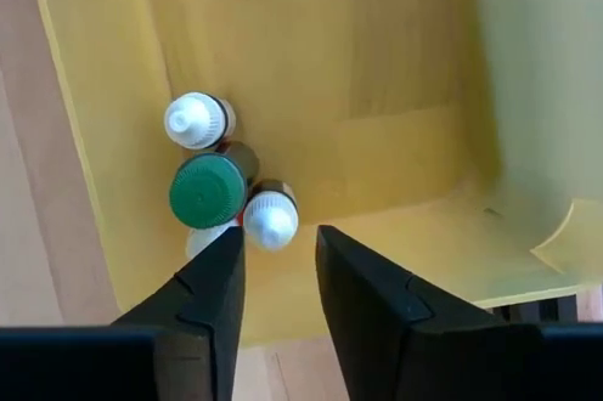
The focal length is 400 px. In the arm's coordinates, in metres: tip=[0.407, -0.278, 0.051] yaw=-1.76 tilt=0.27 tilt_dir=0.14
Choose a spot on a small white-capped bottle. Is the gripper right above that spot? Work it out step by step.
Small white-capped bottle: at (270, 218)
Spot straight below the gripper: (289, 241)
Offset right in the image ≈ -0.006 m
Offset up in the image ≈ 0.007 m
Image right, in the arm's axes = (cos(yaw), sin(yaw)) = (cos(-1.76), sin(-1.76)) = (-0.188, -0.982)
Image up, in the arm's axes = (-sin(yaw), cos(yaw)) = (0.982, -0.188)
Move = offset right × image right + offset up × image up = -0.006 × (-0.188, -0.982) + 0.007 × (0.982, -0.188) = (0.008, 0.005) m
New position = tip + move = (0.407, -0.278) + (0.008, 0.005) = (0.415, -0.273) m
Distance to move = √(0.008² + 0.005²) = 0.009 m
Lined up (within 0.02 m)? 0.009 < 0.02, so yes
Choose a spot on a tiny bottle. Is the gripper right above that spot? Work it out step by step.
Tiny bottle: at (217, 175)
Spot straight below the gripper: (289, 241)
Offset right in the image ≈ -0.018 m
Offset up in the image ≈ 0.021 m
Image right, in the arm's axes = (cos(yaw), sin(yaw)) = (cos(-1.76), sin(-1.76)) = (-0.188, -0.982)
Image up, in the arm's axes = (-sin(yaw), cos(yaw)) = (0.982, -0.188)
Move = offset right × image right + offset up × image up = -0.018 × (-0.188, -0.982) + 0.021 × (0.982, -0.188) = (0.024, 0.014) m
New position = tip + move = (0.407, -0.278) + (0.024, 0.014) = (0.431, -0.264) m
Distance to move = √(0.024² + 0.014²) = 0.028 m
Lined up (within 0.02 m)? 0.028 ≥ 0.02, so no
